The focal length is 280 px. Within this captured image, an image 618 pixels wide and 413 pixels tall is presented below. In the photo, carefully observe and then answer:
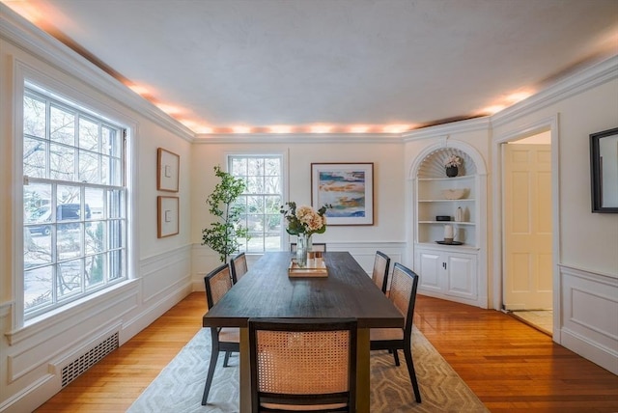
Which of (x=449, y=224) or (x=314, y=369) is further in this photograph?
(x=449, y=224)

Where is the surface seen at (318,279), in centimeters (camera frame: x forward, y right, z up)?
(217, 7, -56)

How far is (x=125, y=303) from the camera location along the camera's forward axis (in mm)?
2828

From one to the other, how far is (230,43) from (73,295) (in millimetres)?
2379

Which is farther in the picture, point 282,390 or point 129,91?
point 129,91

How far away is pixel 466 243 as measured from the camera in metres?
4.09

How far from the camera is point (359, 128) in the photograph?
14.5 ft

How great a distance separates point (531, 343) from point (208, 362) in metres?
3.12

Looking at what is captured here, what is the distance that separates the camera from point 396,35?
1982mm

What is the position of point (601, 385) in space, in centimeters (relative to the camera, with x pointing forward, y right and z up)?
(213, 221, -136)

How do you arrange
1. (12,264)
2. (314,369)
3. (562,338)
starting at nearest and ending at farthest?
(314,369)
(12,264)
(562,338)

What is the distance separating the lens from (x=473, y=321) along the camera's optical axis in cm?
330

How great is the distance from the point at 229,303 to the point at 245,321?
0.26 meters

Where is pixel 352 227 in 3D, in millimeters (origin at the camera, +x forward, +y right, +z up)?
(4578, 716, -338)

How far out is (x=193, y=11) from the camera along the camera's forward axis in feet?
5.68

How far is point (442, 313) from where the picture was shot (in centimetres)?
356

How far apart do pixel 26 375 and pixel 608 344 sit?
4346 millimetres

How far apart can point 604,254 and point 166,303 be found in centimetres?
459

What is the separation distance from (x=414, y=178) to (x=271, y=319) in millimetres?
3783

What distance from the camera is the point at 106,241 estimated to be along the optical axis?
272 cm

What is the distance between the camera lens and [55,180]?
212cm

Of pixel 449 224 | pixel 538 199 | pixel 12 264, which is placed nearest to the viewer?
pixel 12 264
